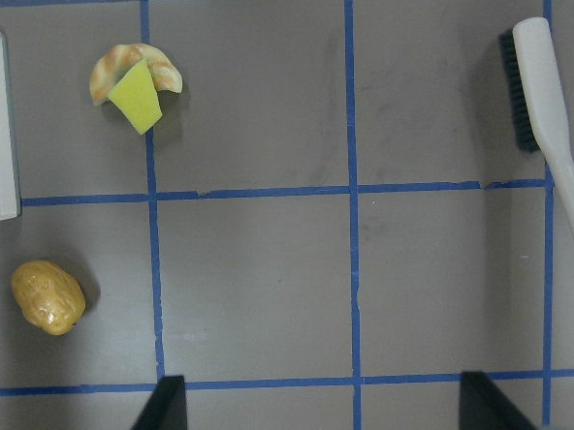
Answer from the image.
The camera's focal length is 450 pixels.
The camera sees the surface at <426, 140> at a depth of 21.2 inches.
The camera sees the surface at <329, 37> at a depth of 21.0 inches.
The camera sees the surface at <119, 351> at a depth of 21.9 inches.
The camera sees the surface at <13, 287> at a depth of 20.0 inches.
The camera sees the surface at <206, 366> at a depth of 22.0 inches.
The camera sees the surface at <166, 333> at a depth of 21.9 inches.
